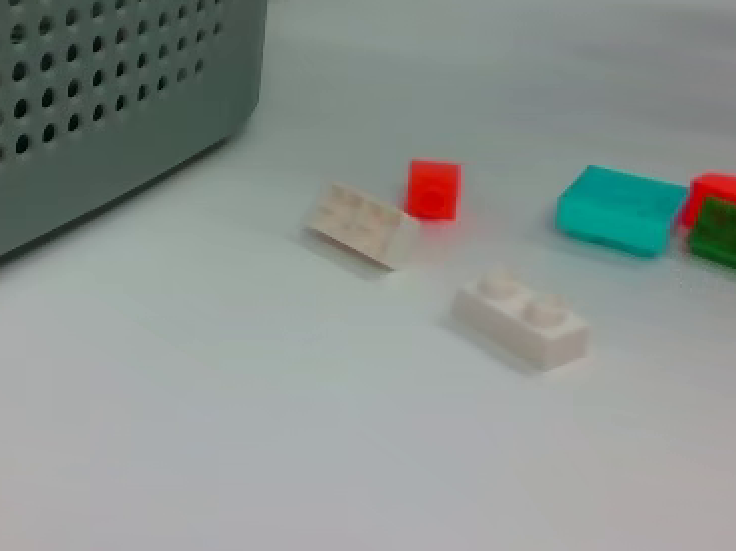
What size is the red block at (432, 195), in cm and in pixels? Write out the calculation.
Actual size: about 1.8 cm
Edge pixels: (431, 217), (436, 161)
Size in pixels = sqrt((436 - 431)^2 + (217 - 161)^2) = 56 px
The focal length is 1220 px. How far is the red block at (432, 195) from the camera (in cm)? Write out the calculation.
Distance = focal length * actual size / size in pixels = 1220 * 1.8 / 56 = 39.2 cm
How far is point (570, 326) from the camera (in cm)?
30.9
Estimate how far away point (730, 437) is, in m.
0.284
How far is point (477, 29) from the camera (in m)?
0.568
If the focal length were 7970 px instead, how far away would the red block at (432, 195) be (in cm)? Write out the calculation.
Distance = focal length * actual size / size in pixels = 7970 * 1.8 / 56 = 256.2 cm
